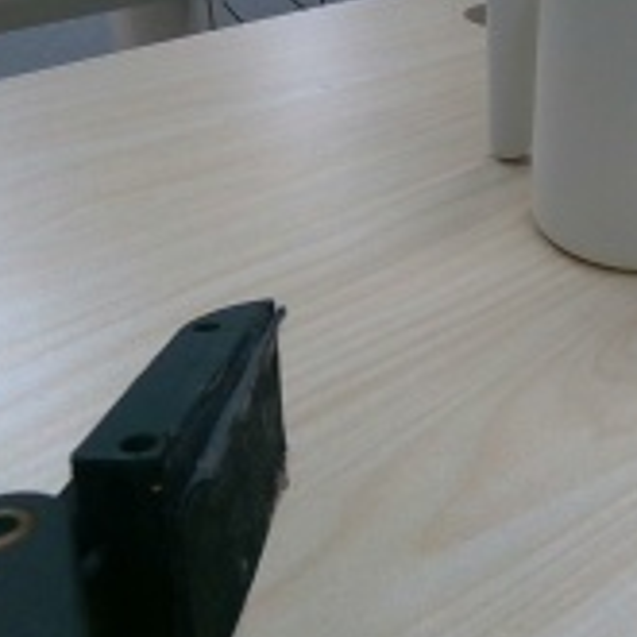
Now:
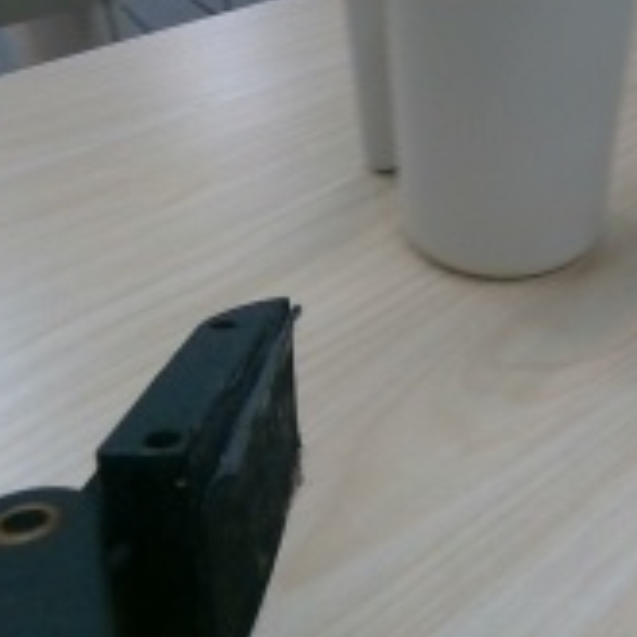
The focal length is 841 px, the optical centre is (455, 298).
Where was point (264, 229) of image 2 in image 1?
[390, 208]
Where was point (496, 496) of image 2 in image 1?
[631, 482]
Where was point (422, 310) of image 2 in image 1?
[551, 297]
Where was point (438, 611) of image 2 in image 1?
[577, 590]
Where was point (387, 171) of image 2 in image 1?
[514, 160]
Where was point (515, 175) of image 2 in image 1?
out of view
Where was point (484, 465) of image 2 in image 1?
[618, 451]
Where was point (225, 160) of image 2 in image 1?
[350, 140]
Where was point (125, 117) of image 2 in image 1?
[251, 94]
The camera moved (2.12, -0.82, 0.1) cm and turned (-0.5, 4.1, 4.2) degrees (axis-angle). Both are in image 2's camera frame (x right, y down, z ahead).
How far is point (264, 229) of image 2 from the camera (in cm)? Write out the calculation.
Match in image 1: (390, 208)
Lens distortion: small
Without the rotation = (390, 208) rotated by (0.5, -4.1, -4.2) degrees = (322, 207)
Shift in x = 322 - 264 = 58 px
Pixels from centre = 322 - 455 = -133 px
Depth = (focal length * move right - pixels from centre * move ahead) / shift = (841 * 2.12 - (-133) * 0.1) / 58 = (1782.92 - (-13.3)) / 58 = 1796.22 / 58 = 31.0 cm
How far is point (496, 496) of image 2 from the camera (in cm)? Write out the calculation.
Match in image 1: (631, 482)
Lens distortion: small
Without the rotation = (631, 482) rotated by (0.5, -4.1, -4.2) degrees = (581, 461)
Shift in x = 581 - 496 = 85 px
Pixels from centre = 581 - 455 = 126 px
Depth = (focal length * move right - pixels from centre * move ahead) / shift = (841 * 2.12 - 126 * 0.1) / 85 = (1782.92 - 12.6) / 85 = 1770.32 / 85 = 20.8 cm
